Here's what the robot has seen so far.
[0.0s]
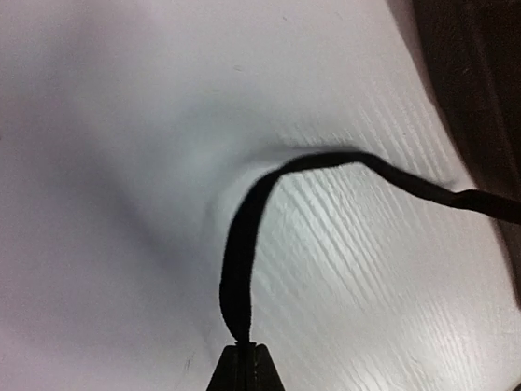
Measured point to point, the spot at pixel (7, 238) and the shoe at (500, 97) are 233 mm apart.
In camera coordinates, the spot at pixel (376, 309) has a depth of 134 mm.
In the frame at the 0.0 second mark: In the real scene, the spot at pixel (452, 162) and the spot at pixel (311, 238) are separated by 75 mm, point to point.
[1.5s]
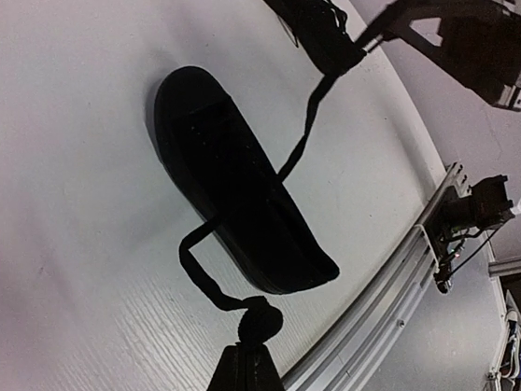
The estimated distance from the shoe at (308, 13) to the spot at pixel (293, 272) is 387 mm.
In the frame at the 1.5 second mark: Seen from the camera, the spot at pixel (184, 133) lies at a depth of 273 mm.
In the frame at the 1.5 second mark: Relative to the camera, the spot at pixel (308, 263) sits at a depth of 276 mm.
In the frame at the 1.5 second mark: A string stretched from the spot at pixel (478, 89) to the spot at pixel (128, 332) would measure 328 mm.
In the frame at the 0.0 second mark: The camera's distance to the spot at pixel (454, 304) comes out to 143 mm.
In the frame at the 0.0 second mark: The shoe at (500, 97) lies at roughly 118 mm from the camera.
